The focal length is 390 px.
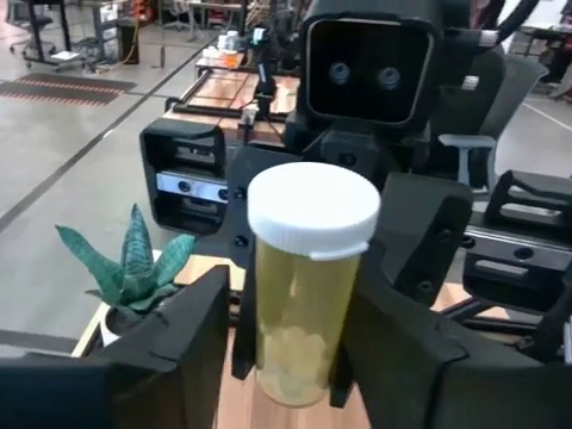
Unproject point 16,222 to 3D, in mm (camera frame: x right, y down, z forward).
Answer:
(-1650, 47, 2219)

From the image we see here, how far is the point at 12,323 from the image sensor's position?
5.254 feet

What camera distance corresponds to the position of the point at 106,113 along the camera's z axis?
154.54 inches

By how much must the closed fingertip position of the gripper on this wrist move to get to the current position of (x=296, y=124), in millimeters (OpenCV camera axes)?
(3, -62, 70)

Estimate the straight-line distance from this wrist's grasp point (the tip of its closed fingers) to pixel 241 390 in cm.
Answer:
52.2

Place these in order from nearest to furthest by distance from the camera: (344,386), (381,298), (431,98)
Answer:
1. (381,298)
2. (344,386)
3. (431,98)

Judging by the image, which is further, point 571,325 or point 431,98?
point 571,325

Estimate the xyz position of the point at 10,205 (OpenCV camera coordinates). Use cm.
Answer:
(-179.1, -5.8, 235.3)

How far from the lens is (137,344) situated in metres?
0.06

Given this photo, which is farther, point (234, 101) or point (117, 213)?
point (117, 213)

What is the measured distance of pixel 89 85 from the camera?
4.71m

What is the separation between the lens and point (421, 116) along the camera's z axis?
0.16m

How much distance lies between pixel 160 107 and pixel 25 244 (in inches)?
101.16

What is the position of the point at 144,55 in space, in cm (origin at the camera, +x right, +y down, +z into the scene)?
(-214.2, -241.2, 569.2)

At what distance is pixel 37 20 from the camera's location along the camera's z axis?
192.26 inches

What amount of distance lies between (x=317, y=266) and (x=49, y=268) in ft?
7.38

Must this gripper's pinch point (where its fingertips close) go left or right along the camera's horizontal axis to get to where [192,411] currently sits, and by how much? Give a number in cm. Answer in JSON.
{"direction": "left", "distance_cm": 1.7}

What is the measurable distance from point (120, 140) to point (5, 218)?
1389mm

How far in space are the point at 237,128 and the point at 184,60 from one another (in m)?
4.70

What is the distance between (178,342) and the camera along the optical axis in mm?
62

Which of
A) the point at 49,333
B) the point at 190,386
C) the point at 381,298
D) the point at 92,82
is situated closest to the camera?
the point at 190,386

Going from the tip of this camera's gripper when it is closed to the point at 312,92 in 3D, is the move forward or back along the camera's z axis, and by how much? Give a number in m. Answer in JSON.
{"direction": "forward", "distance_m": 0.057}

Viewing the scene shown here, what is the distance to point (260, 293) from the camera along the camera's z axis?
0.09 meters

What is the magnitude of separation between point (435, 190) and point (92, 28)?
653.1cm

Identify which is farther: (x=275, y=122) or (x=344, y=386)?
(x=275, y=122)

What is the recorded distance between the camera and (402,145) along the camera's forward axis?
170mm

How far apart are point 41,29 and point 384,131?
6.42 meters
